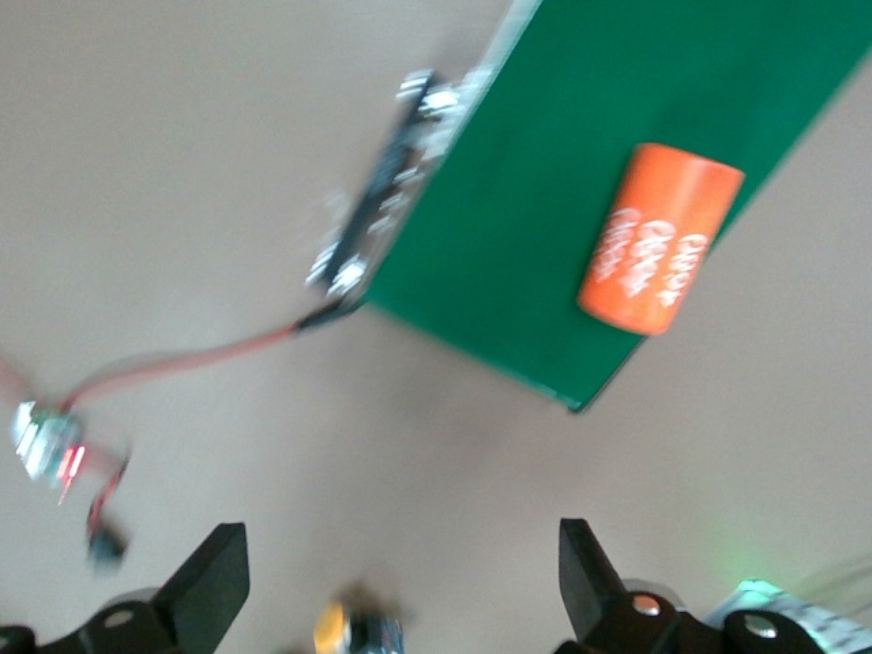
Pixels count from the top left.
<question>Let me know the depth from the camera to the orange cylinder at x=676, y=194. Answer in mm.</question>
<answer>240</answer>
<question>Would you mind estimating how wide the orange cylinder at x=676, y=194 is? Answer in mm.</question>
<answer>48</answer>
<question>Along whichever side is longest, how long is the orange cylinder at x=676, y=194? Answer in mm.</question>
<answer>86</answer>
